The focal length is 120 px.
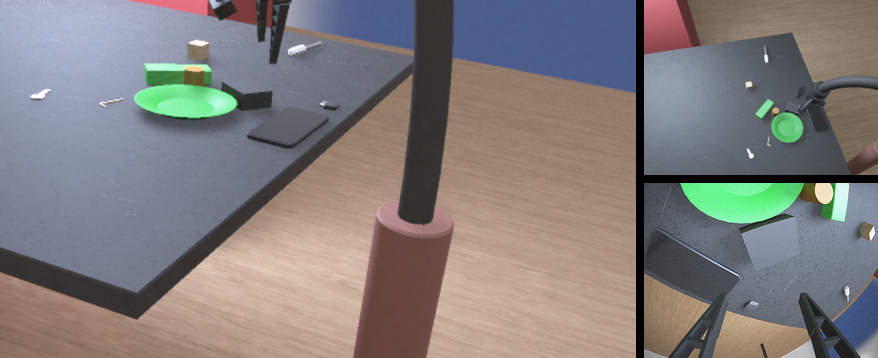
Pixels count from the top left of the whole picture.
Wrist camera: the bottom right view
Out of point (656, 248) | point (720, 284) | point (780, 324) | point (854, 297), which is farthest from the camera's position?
point (854, 297)

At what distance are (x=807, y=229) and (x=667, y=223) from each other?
214 mm

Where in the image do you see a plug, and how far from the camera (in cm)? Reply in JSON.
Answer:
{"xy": [750, 306], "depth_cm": 23.0}

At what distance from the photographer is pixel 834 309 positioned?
412mm

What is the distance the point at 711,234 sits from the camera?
0.473 ft

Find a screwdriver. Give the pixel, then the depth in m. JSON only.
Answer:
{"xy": [847, 292], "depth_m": 0.332}

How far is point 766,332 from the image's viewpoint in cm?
221.4

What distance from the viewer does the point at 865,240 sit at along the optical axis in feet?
0.80

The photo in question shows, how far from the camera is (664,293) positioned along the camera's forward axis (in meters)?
1.10

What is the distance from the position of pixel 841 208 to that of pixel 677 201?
0.787 feet

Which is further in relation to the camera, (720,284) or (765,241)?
(720,284)

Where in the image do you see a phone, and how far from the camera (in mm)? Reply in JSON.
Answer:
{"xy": [687, 266], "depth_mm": 150}

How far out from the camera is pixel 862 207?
18.0 centimetres

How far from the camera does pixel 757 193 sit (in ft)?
0.42

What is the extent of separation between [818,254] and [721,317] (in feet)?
0.69

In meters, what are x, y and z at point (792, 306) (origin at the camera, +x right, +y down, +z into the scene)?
(0.083, 0.095, 0.291)

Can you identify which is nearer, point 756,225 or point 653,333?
point 756,225

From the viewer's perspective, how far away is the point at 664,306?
1.20 metres

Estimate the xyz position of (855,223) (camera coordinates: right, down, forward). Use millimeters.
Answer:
(221, -110, 200)

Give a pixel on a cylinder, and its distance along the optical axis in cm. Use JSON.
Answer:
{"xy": [816, 193], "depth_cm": 10.9}

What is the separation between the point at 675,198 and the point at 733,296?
0.618ft

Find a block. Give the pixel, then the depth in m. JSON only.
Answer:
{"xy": [771, 240], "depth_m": 0.143}

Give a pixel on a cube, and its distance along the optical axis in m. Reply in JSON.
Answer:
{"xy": [867, 231], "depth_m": 0.193}
